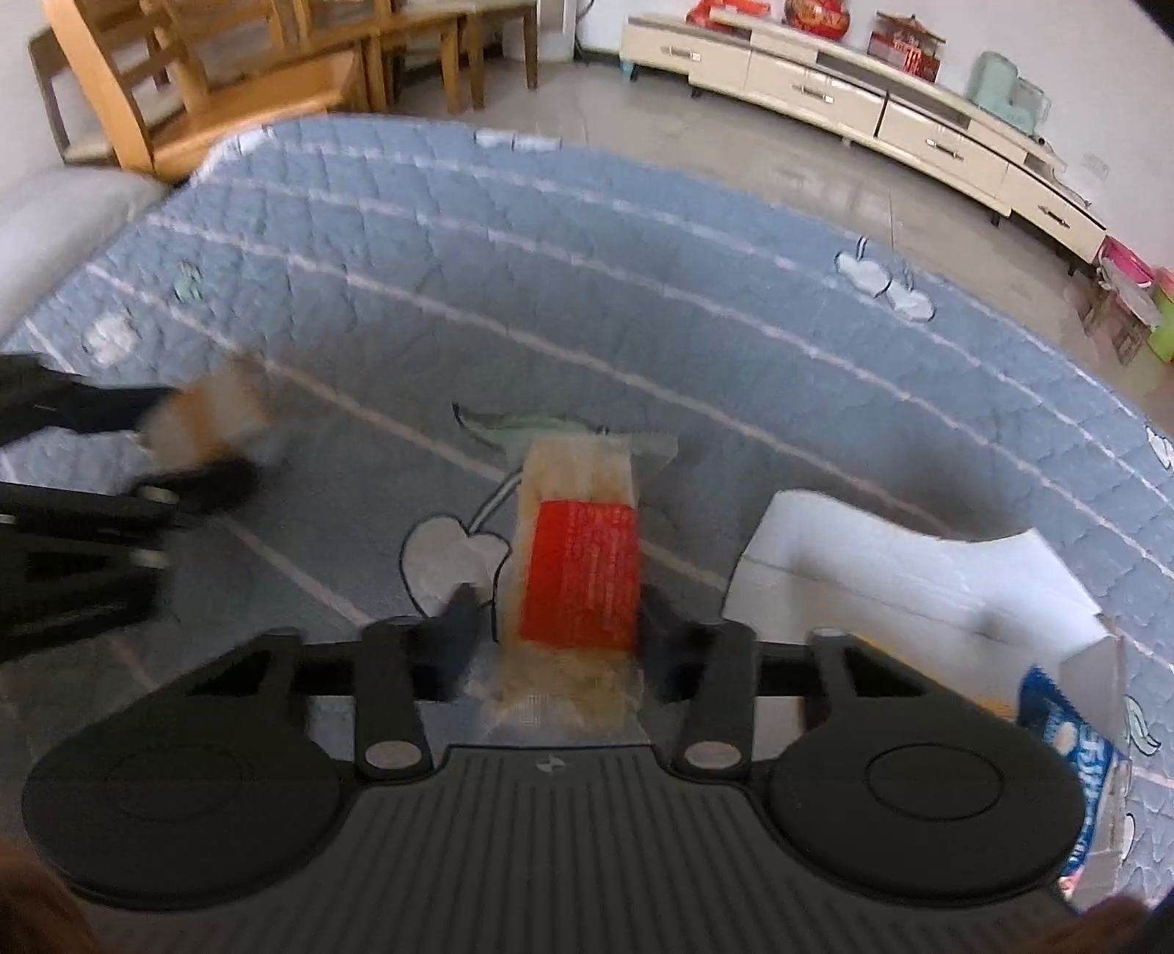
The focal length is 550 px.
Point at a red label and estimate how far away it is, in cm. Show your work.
Location: (585, 558)
Endpoints: (529, 570), (638, 580)
Apparent size = √((638 - 529)² + (580 - 570)²) = 109 px
Physical size ≈ 2.5 cm
Depth = focal length · physical size / apparent size = 550 · 2.5 / 109 = 12.6 cm
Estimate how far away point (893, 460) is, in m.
0.177
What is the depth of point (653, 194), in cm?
27.7
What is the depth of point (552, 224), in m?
0.251
